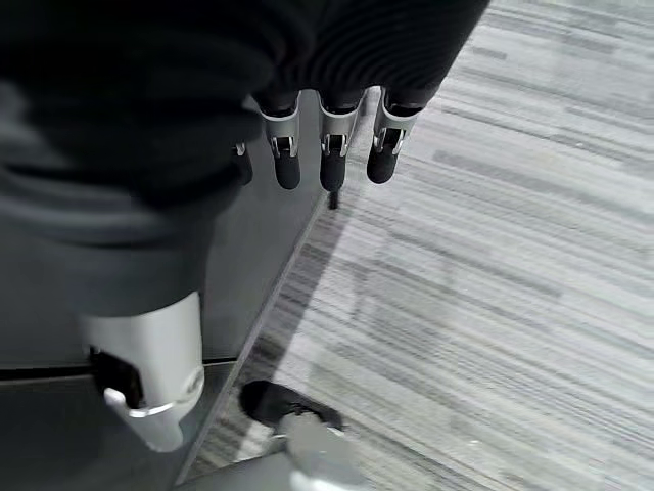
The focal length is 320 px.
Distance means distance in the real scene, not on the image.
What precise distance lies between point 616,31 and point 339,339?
941 millimetres

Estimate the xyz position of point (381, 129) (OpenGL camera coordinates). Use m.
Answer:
(0.030, 0.057, -0.138)

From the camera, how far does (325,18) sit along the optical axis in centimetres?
6.1

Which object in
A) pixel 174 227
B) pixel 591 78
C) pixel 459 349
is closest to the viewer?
pixel 174 227

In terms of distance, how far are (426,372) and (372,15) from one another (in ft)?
1.849

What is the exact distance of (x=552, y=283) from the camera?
56.0 cm

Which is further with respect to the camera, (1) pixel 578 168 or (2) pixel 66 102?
(1) pixel 578 168

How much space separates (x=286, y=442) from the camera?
1.124 feet

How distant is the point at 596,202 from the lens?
597mm

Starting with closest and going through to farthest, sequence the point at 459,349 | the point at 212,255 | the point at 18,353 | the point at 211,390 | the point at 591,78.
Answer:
the point at 18,353 → the point at 212,255 → the point at 211,390 → the point at 459,349 → the point at 591,78

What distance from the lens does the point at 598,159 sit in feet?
2.042

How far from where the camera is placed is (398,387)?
0.543m

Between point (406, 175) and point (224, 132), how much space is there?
2.147 feet

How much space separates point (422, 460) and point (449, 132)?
624 millimetres

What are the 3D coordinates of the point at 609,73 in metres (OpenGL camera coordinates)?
(0.644, 0.409, -0.679)

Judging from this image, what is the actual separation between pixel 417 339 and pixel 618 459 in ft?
1.097

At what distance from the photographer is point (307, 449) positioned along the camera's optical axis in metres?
0.332

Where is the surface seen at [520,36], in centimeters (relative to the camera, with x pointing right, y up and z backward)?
(48.4, 52.2, -73.7)

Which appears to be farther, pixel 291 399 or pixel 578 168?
pixel 578 168

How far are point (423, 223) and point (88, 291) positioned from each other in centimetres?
62.6

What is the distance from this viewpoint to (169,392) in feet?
0.290

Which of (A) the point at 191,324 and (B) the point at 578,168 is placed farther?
(B) the point at 578,168

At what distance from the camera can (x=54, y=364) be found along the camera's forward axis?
0.156 m
